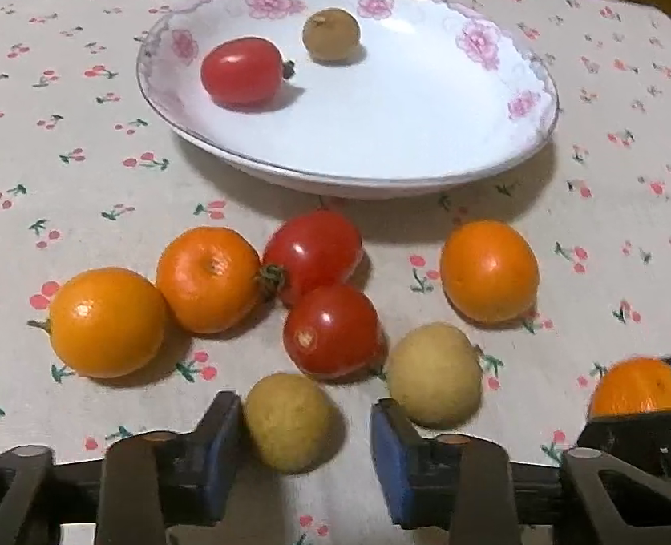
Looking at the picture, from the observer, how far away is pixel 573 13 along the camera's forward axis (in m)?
0.388

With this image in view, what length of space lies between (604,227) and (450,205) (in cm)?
7.2

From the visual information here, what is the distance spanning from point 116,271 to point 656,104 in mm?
324

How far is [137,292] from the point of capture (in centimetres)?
16.6

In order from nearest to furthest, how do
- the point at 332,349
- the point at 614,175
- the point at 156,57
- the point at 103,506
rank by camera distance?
1. the point at 103,506
2. the point at 332,349
3. the point at 156,57
4. the point at 614,175

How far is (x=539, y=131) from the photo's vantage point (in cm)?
22.8

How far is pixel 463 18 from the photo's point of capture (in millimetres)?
300

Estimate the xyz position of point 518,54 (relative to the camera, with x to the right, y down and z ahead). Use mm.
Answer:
(92, -109, 277)

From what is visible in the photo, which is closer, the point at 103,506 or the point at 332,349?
the point at 103,506

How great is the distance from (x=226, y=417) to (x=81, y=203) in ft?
0.424

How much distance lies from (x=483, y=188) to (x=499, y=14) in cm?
18.7

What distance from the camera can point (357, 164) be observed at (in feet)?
0.808

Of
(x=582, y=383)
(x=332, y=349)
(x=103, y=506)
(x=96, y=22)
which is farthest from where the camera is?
(x=96, y=22)

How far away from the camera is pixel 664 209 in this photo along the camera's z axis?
0.260 m

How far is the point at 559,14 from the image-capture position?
1.261 feet

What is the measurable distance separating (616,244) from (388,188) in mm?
114

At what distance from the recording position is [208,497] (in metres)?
0.102

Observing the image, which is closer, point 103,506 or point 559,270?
point 103,506

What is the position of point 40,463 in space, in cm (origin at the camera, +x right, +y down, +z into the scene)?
(-4.9, 3.2, 8.8)

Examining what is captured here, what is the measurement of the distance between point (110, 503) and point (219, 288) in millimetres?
105

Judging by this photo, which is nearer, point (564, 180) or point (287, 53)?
point (564, 180)

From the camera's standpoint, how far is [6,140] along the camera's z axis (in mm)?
242

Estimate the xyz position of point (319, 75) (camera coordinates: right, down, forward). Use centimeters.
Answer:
(-0.8, -9.7, 28.7)
